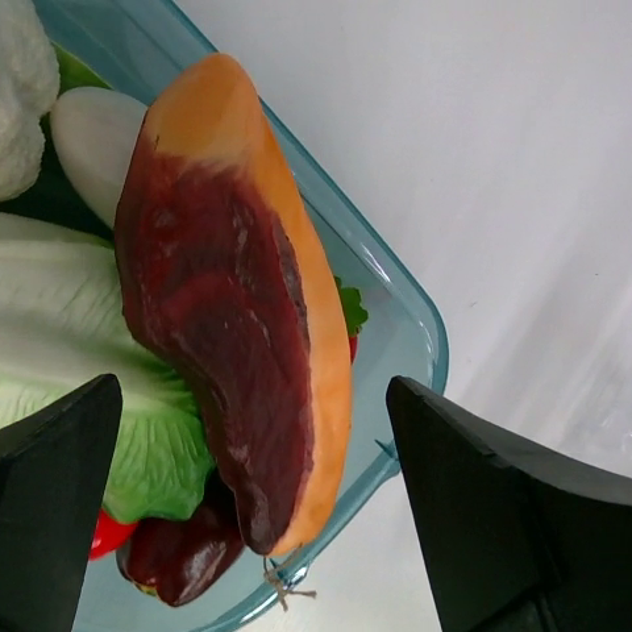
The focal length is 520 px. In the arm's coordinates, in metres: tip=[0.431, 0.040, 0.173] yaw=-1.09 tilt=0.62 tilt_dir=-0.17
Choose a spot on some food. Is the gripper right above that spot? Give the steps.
Food: at (236, 303)
Spot straight below the gripper: (210, 331)
Error right in the image ≈ 0.012 m
Error up in the image ≈ 0.007 m
Image right, in the arm's axes = (cos(yaw), sin(yaw)) = (cos(-1.09), sin(-1.09)) = (0.462, -0.887)
Image up, in the arm's axes = (-sin(yaw), cos(yaw)) = (0.887, 0.462)
Move = error right * image right + error up * image up = 0.012 * (0.462, -0.887) + 0.007 * (0.887, 0.462) = (0.012, -0.007) m
Target = tip + move = (0.431, 0.040) + (0.012, -0.007) = (0.443, 0.033) m
Length of the move = sqrt(0.012^2 + (-0.007)^2) = 0.014 m
Lined up (within 0.02 m)? 0.014 < 0.02, so yes
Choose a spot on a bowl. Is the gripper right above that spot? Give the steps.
Bowl: at (410, 323)
Spot straight below the gripper: (210, 331)
Error right in the image ≈ 0.119 m
Error up in the image ≈ -0.027 m
Image right, in the arm's axes = (cos(yaw), sin(yaw)) = (cos(-1.09), sin(-1.09)) = (0.462, -0.887)
Image up, in the arm's axes = (-sin(yaw), cos(yaw)) = (0.887, 0.462)
Move = error right * image right + error up * image up = 0.119 * (0.462, -0.887) + (-0.027) * (0.887, 0.462) = (0.031, -0.118) m
Target = tip + move = (0.431, 0.040) + (0.031, -0.118) = (0.462, -0.078) m
Length of the move = sqrt(0.031^2 + (-0.118)^2) = 0.122 m
Lined up (within 0.02 m)? 0.122 >= 0.02, so no
